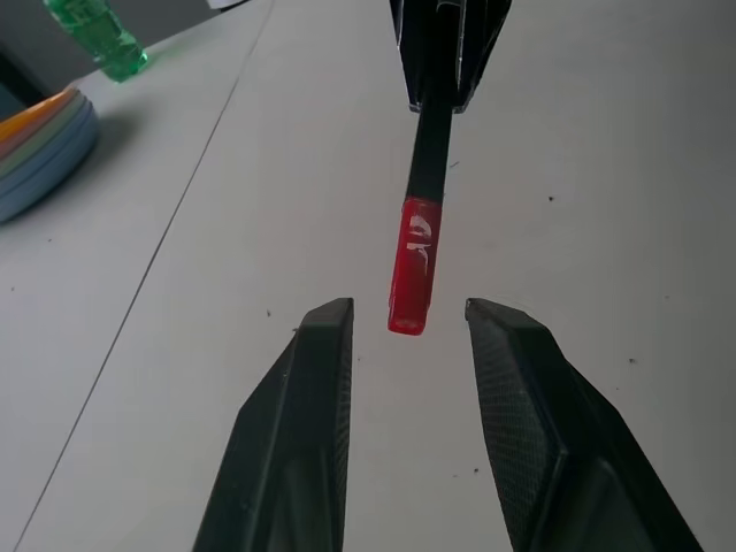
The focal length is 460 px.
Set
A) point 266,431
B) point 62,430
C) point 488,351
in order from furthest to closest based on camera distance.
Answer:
point 62,430, point 488,351, point 266,431

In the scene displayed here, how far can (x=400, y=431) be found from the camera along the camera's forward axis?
0.125m

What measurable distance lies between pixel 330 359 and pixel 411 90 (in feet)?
0.276

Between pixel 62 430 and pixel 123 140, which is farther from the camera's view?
pixel 123 140

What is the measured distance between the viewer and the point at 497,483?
0.272ft

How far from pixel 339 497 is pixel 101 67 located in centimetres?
58.7

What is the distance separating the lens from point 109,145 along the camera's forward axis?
38.1 centimetres

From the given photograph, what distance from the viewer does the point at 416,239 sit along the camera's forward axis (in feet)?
0.324

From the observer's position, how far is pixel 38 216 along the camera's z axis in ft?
1.126

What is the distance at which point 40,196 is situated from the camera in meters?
0.356

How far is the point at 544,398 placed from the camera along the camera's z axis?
0.212ft

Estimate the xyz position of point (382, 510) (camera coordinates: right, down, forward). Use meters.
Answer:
(0.003, 0.060, 0.117)

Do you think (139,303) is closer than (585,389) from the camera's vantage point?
No

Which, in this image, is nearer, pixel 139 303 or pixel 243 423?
pixel 243 423

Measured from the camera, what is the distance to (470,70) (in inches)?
4.69

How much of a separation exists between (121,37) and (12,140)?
23.3 centimetres

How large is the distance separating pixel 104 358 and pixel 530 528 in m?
0.213

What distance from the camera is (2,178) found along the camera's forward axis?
32.8 cm

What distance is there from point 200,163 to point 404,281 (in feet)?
0.833

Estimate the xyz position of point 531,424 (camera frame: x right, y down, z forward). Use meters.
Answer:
(0.023, 0.021, 0.065)

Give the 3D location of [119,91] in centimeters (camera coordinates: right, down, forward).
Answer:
(-27.3, -20.4, 49.1)

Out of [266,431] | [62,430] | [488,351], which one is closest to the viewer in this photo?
[266,431]

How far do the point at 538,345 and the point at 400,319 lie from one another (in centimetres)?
2.6
